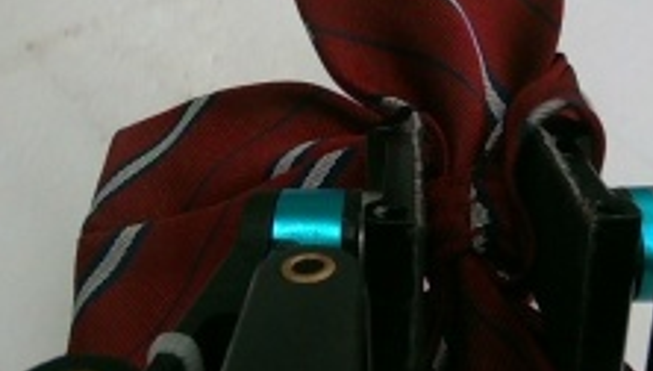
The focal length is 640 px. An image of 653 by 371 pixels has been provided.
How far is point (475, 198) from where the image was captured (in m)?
0.11

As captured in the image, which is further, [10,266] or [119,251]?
[10,266]

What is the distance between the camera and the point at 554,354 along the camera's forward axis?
0.09 metres

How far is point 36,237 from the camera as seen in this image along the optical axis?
22.1 cm

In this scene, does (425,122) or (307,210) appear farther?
(425,122)

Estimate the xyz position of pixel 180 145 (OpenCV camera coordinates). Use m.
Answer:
(-0.034, -0.010, 0.158)

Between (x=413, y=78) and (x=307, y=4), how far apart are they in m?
0.03

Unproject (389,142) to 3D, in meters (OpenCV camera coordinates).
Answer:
(0.010, -0.007, 0.097)

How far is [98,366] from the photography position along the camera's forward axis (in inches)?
2.36

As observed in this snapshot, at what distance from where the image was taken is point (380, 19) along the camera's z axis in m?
0.12

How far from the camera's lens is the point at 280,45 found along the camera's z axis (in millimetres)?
280

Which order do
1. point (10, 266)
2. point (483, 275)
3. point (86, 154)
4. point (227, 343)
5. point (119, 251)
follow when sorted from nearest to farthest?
1. point (227, 343)
2. point (483, 275)
3. point (119, 251)
4. point (10, 266)
5. point (86, 154)

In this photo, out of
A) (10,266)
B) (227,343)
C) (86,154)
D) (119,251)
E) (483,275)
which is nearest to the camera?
(227,343)

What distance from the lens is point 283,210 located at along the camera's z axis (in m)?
0.09

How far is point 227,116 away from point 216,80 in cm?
11.4

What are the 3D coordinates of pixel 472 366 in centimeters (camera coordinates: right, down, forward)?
(2.2, 2.6, 9.4)

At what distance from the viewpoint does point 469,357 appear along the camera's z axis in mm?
94

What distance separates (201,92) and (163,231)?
5.47 inches

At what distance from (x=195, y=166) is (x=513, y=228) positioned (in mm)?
81

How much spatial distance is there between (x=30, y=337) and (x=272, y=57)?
138 millimetres

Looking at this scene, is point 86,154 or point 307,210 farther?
point 86,154

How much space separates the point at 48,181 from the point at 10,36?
8.2cm

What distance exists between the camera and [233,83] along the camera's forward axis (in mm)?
265
